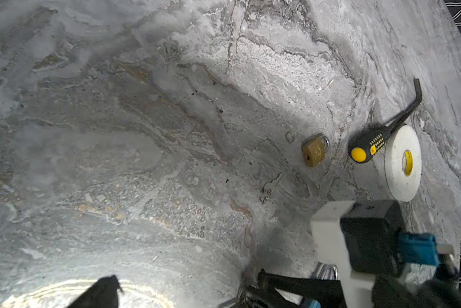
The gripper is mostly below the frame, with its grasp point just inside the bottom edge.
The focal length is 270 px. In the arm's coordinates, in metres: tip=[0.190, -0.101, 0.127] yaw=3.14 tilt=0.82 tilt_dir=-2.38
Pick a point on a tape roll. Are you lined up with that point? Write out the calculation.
Tape roll: pixel (403, 165)
Going straight down, the gripper lands at: (140, 227)
Error right in the picture ≈ 0.432 m
Error up in the picture ≈ 0.032 m
Picture right, in the arm's axes = (cos(yaw), sin(yaw)) = (cos(3.14), sin(3.14)) = (-1.000, 0.002)
Picture up, in the arm's axes = (-sin(yaw), cos(yaw)) = (-0.002, -1.000)
Move = error right × picture right + error up × picture up = 0.432 × (-1.000, 0.002) + 0.032 × (-0.002, -1.000) = (-0.432, -0.031) m
New position = tip + move = (0.190, -0.101) + (-0.432, -0.031) = (-0.242, -0.132) m
Length of the move = √((-0.432)² + (-0.031)²) = 0.433 m
Lined up (within 0.02 m)? 0.433 ≥ 0.02, so no
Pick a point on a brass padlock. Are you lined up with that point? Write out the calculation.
Brass padlock: pixel (315, 147)
Going straight down, the gripper lands at: (140, 227)
Error right in the picture ≈ 0.185 m
Error up in the picture ≈ 0.056 m
Picture right, in the arm's axes = (cos(yaw), sin(yaw)) = (cos(3.14), sin(3.14)) = (-1.000, 0.002)
Picture up, in the arm's axes = (-sin(yaw), cos(yaw)) = (-0.002, -1.000)
Move = error right × picture right + error up × picture up = 0.185 × (-1.000, 0.002) + 0.056 × (-0.002, -1.000) = (-0.185, -0.056) m
New position = tip + move = (0.190, -0.101) + (-0.185, -0.056) = (0.005, -0.157) m
Length of the move = √((-0.185)² + (-0.056)²) = 0.193 m
Lined up (within 0.02 m)? 0.193 ≥ 0.02, so no
